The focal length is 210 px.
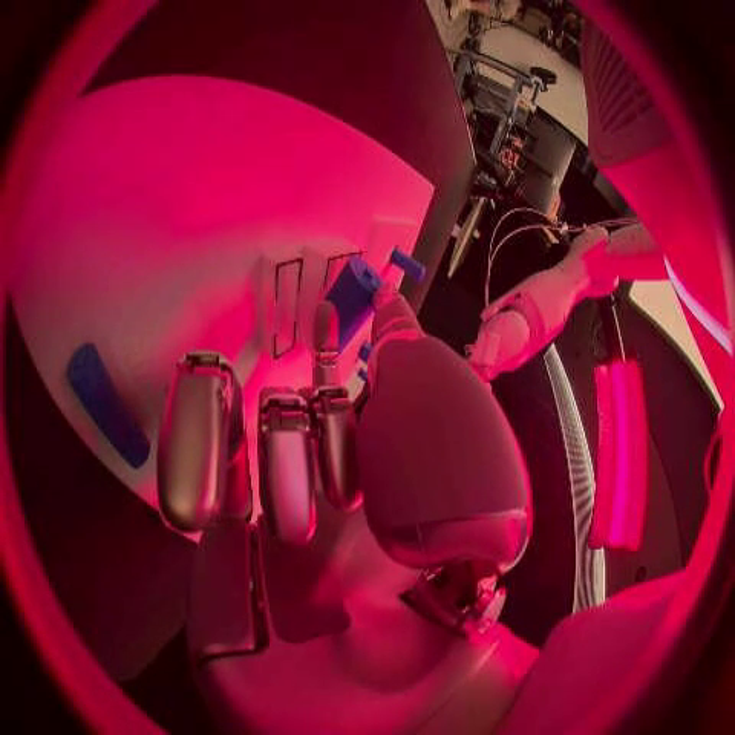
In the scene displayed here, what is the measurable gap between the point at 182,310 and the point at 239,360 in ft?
0.167

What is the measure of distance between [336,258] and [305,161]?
52 millimetres

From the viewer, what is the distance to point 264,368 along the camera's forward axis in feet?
0.478

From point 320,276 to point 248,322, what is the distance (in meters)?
0.050

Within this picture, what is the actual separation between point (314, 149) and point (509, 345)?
37.7 cm

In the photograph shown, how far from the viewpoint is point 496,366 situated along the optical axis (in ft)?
1.079

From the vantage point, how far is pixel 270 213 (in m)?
0.089

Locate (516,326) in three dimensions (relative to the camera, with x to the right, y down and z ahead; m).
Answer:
(0.281, -0.059, 0.312)

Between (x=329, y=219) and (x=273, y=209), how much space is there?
48 millimetres

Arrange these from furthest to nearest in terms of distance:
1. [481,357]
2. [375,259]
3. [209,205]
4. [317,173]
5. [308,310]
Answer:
1. [481,357]
2. [375,259]
3. [308,310]
4. [317,173]
5. [209,205]

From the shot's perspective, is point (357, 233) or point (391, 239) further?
point (391, 239)

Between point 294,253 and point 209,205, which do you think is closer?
point 209,205

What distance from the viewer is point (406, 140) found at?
14.8 cm

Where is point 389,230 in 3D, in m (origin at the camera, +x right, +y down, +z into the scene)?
(0.030, -0.121, 0.208)

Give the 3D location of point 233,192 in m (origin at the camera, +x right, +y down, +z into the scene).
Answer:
(-0.057, -0.062, 0.067)

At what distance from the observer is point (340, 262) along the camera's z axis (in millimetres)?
132

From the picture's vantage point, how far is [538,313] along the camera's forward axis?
0.312 m

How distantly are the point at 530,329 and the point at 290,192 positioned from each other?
1.411 ft

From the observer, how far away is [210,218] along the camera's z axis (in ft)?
0.212

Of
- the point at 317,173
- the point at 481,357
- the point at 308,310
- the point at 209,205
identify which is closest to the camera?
the point at 209,205

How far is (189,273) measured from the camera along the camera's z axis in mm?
68

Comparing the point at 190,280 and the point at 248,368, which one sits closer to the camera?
the point at 190,280

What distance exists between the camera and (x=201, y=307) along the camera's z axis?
81 millimetres
